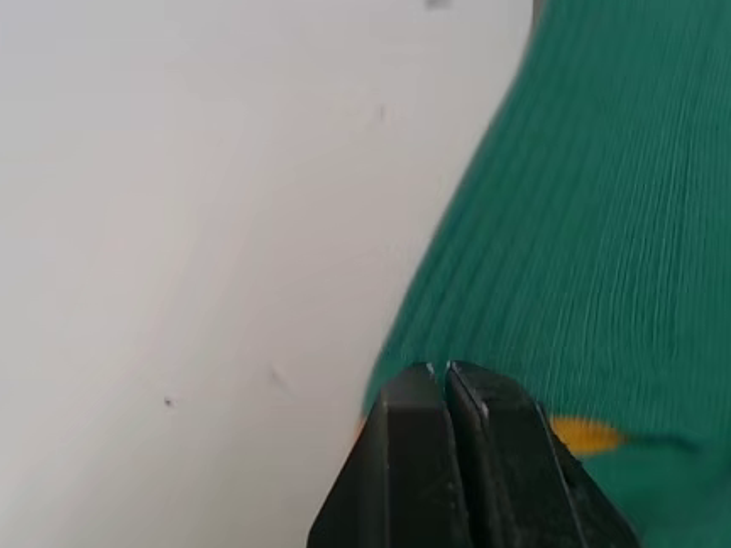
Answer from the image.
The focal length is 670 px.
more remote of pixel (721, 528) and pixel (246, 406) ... pixel (246, 406)
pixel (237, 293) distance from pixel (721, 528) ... 8 cm
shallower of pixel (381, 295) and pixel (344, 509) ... pixel (344, 509)
